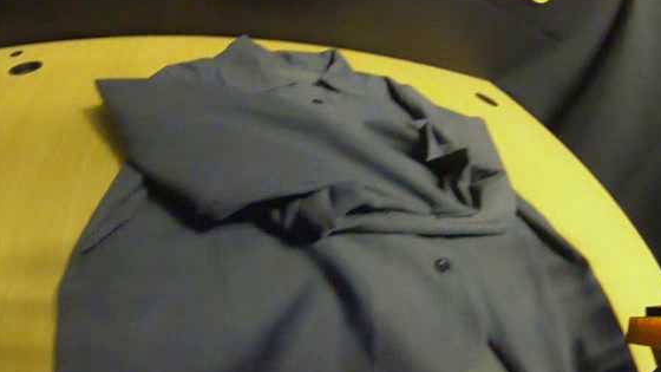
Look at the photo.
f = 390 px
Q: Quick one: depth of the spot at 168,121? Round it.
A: 31cm.
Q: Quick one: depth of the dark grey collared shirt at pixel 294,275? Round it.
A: 24cm.
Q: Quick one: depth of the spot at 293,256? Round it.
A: 25cm.
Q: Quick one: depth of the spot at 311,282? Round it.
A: 24cm.
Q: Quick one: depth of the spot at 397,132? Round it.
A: 40cm.
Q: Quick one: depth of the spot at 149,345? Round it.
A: 17cm.
